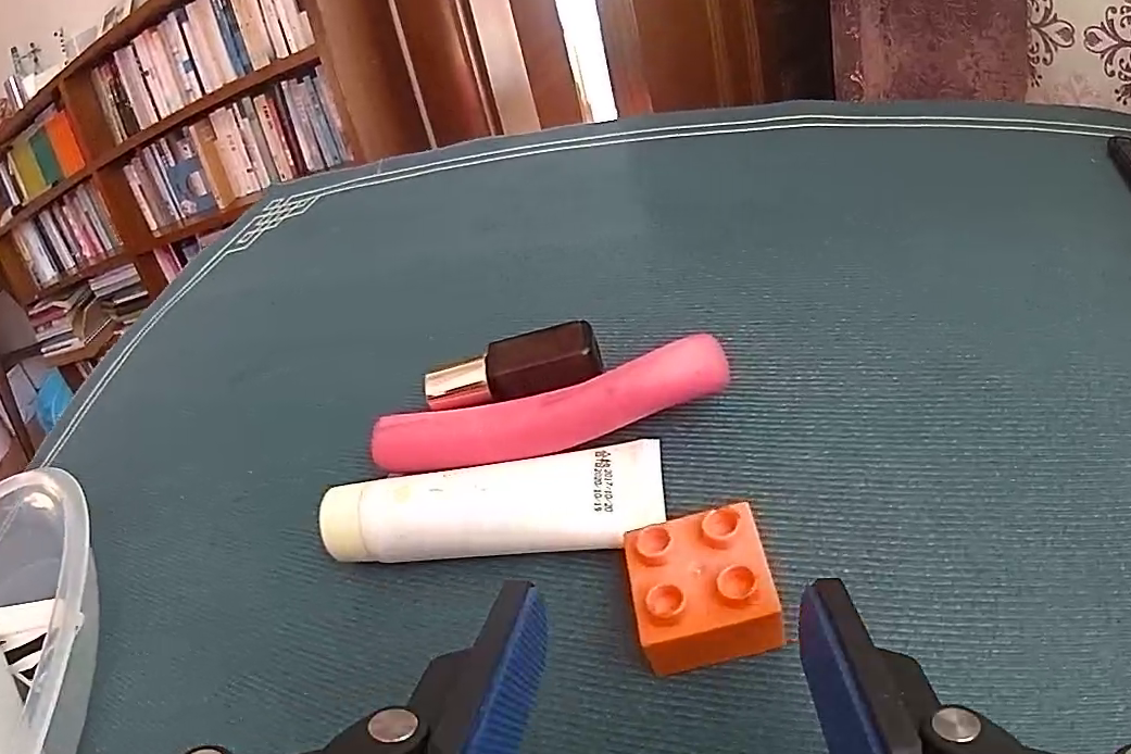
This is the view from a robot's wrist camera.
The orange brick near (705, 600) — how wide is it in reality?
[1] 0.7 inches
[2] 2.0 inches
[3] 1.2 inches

3

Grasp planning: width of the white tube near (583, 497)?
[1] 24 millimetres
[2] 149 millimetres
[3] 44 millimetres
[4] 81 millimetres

1

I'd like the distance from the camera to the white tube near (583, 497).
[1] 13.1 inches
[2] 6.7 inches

2

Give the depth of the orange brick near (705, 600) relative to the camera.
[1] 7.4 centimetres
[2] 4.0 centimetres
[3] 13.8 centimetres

3

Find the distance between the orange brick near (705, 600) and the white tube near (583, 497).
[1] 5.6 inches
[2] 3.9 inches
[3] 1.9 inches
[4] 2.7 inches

3

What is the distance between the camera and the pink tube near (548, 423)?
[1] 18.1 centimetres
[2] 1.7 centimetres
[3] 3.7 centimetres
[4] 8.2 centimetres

1

